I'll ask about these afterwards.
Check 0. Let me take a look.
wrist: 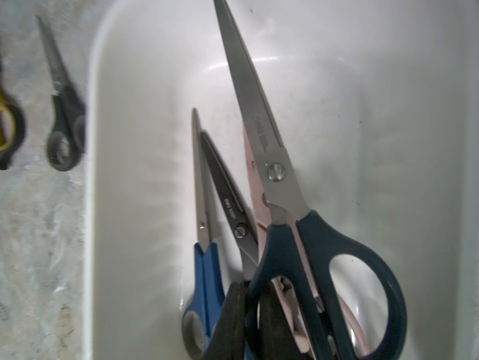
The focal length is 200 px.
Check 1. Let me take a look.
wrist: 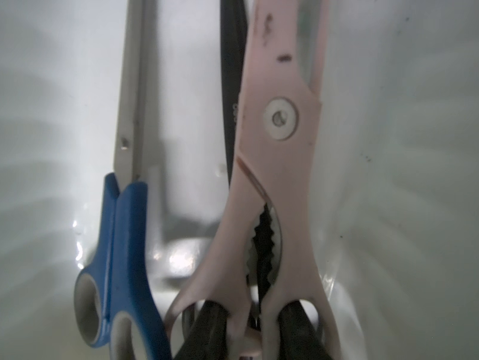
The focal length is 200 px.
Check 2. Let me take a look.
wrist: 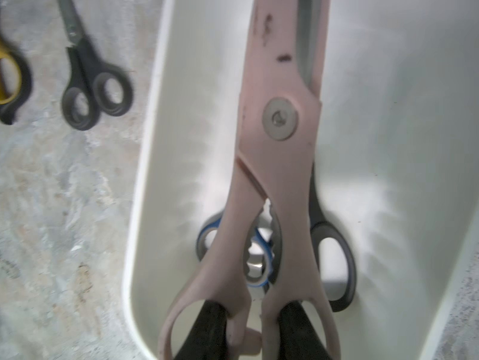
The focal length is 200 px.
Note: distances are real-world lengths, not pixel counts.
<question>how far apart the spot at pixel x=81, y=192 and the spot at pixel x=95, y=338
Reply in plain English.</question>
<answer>I'd say 140 millimetres.</answer>
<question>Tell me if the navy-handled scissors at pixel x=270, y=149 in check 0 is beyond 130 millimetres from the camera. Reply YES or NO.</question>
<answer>NO</answer>
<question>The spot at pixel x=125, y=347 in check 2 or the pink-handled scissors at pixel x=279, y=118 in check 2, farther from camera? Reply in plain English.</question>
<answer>It's the spot at pixel x=125, y=347 in check 2.</answer>
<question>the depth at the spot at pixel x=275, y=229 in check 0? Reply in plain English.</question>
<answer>That's 92 millimetres.</answer>
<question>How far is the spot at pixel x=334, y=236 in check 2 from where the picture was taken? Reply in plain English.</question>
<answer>Approximately 155 millimetres.</answer>
